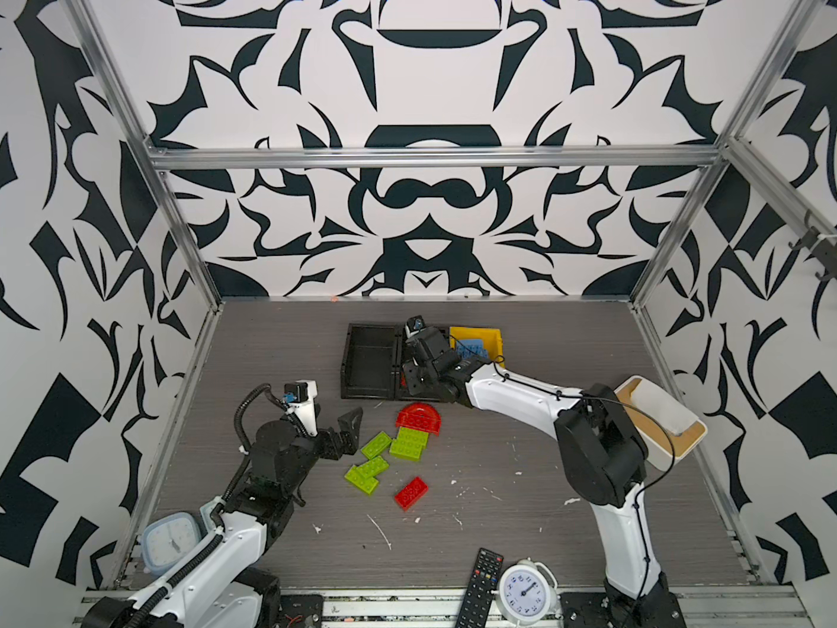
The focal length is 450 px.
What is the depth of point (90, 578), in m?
0.800
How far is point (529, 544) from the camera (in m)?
0.840
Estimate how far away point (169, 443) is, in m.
1.021
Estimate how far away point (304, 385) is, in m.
0.739
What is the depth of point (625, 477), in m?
0.555
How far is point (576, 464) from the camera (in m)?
0.557
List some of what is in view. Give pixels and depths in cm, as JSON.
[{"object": "green small lego brick", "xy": [378, 443], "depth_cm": 96.1}, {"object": "green L-shaped lego", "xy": [365, 476], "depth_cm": 89.2}, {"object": "white alarm clock", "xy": [526, 593], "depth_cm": 75.9}, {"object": "blue square clock", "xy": [165, 539], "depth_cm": 80.9}, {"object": "black remote control", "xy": [485, 573], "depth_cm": 79.2}]
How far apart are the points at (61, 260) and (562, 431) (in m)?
0.812
